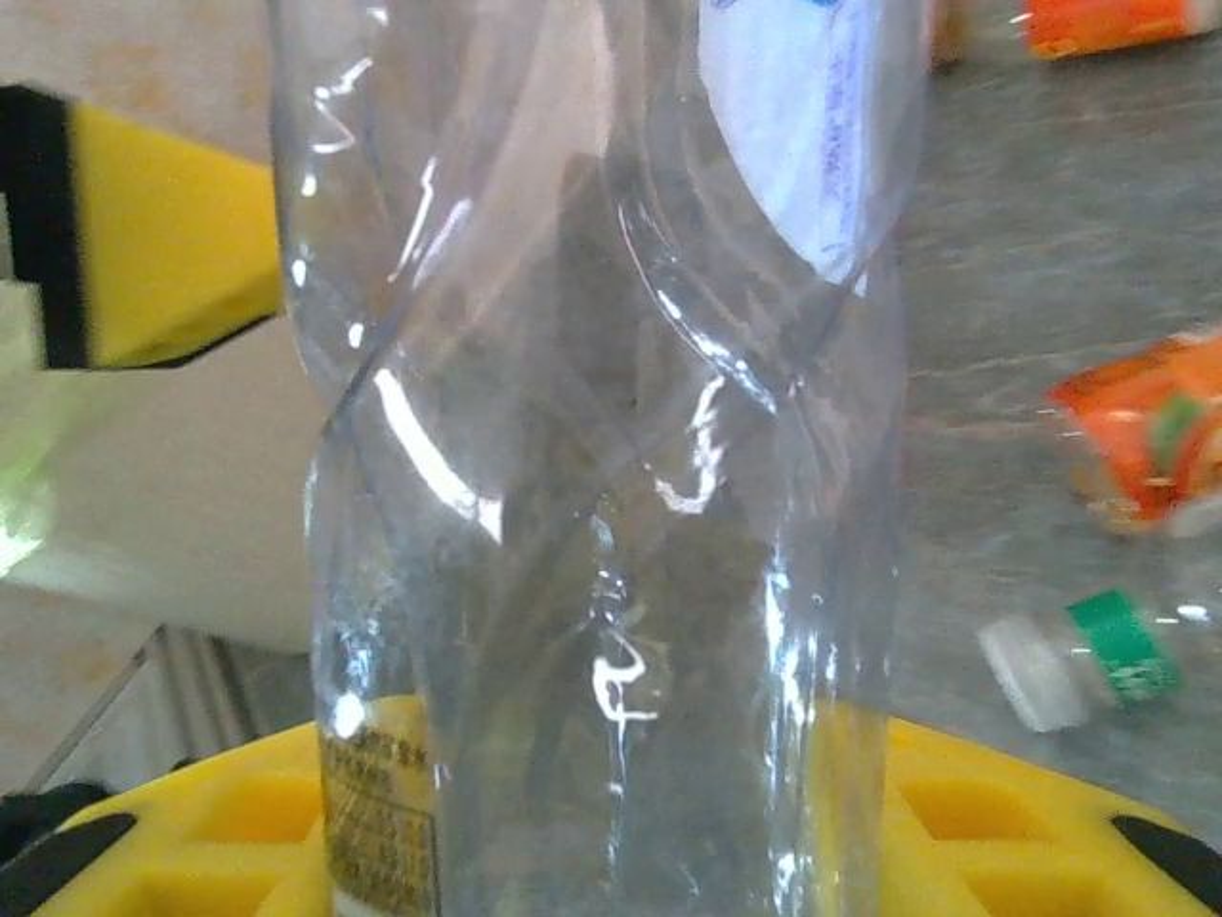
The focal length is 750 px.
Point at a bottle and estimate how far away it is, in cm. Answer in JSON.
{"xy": [1117, 650], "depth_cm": 23.8}
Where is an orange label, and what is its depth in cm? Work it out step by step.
Location: (1148, 409)
Opposite edges: (1132, 357), (1189, 501)
Apparent size = sqrt((1189 - 1132)^2 + (501 - 357)^2) = 155 px
True size ≈ 5.5 cm
Depth = focal length * true size / apparent size = 750 * 5.5 / 155 = 26.6 cm
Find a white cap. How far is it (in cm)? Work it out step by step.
Location: (1033, 673)
Opposite edges: (1002, 691), (1065, 659)
Apparent size = sqrt((1065 - 1002)^2 + (691 - 659)^2) = 71 px
True size ≈ 2.3 cm
Depth = focal length * true size / apparent size = 750 * 2.3 / 71 = 24.3 cm
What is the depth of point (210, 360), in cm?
39.8
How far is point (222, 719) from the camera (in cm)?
56.3
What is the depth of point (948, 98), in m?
0.468
